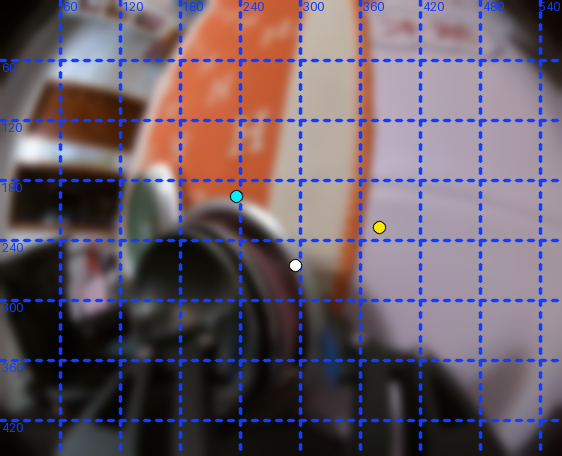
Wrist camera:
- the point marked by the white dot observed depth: 10.7 cm
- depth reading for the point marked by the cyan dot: 20.0 cm
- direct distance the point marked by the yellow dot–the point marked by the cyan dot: 13.3 cm
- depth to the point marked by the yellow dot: 13.0 cm
